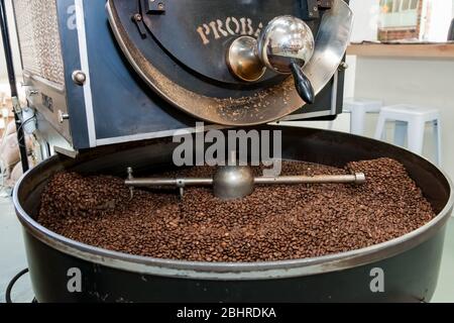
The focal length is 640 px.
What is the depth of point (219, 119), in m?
1.613
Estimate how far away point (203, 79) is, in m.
1.594
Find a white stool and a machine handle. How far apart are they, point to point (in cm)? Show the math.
White stool: at (411, 126), depth ≈ 339.7 cm
Machine handle: at (303, 84), depth ≈ 141.0 cm
Offset across the image ≈ 81.1 cm
Depth offset = 339.7 - 141.0 = 198.7 cm
Straight-line distance = √(offset across the image² + depth offset²) = √(81.1² + 198.7²) = 214.6 cm
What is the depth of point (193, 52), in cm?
154.7
